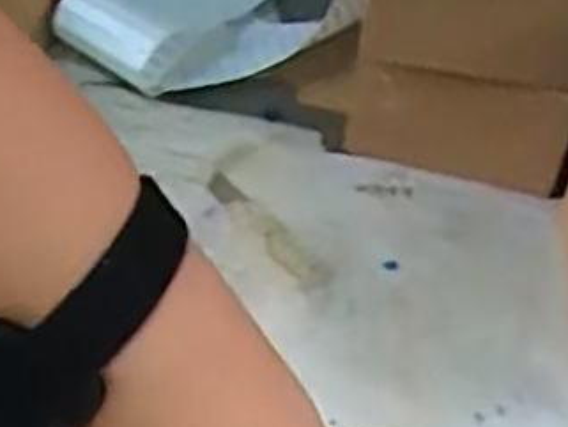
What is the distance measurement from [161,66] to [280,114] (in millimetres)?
89

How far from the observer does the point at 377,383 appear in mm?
617

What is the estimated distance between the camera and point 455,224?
2.362 feet

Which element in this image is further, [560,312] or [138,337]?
[560,312]

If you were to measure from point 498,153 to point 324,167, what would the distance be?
0.116 m

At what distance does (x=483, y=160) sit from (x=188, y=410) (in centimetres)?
49.0

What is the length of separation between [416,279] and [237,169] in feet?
0.454

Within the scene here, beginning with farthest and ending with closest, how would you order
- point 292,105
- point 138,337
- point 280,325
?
1. point 292,105
2. point 280,325
3. point 138,337

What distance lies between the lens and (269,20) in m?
0.834

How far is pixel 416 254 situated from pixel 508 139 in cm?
10.6

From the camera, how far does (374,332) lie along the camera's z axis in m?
0.649

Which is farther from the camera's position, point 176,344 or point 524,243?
point 524,243

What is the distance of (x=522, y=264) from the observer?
0.695m

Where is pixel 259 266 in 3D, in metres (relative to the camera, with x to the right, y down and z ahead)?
(-0.015, 0.032, 0.670)

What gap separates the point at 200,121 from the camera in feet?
2.466

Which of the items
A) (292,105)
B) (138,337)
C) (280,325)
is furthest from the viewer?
(292,105)

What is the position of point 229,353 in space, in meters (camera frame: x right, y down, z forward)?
(-0.015, 0.039, 0.304)

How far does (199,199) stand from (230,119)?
2.91 inches

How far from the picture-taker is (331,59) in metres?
0.802

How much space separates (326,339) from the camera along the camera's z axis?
639 millimetres

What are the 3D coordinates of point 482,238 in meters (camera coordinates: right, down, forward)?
(0.126, 0.016, 0.712)

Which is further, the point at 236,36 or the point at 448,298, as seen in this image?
the point at 236,36

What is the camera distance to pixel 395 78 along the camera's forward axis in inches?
27.61
